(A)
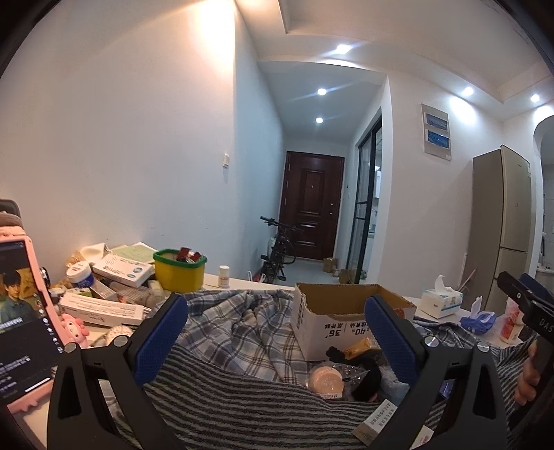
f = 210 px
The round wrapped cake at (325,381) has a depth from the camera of 205 millimeters.
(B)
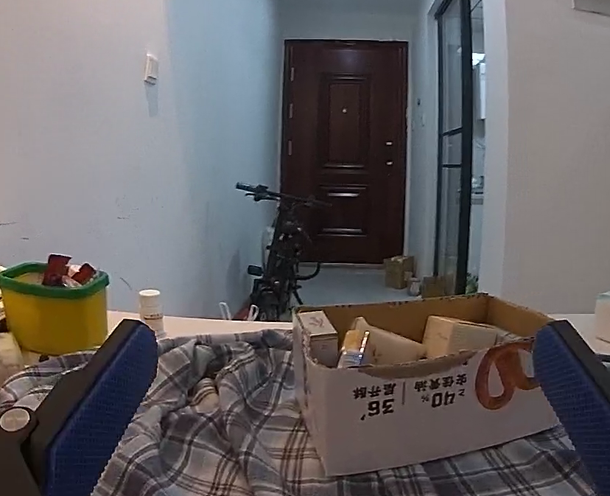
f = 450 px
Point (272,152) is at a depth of 3825 millimeters.
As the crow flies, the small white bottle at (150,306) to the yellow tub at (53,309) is 147 millimeters.
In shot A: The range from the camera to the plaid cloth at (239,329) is 357 millimeters.
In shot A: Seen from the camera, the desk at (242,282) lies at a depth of 658 millimeters.
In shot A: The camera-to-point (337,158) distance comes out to 4087 millimeters.
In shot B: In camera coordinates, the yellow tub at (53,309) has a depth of 457 millimeters.
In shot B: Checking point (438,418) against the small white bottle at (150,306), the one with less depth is point (438,418).
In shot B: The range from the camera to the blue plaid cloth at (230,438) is 328 millimeters.
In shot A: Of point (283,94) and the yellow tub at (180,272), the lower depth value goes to the yellow tub at (180,272).
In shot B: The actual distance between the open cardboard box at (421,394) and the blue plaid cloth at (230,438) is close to 149 millimeters.
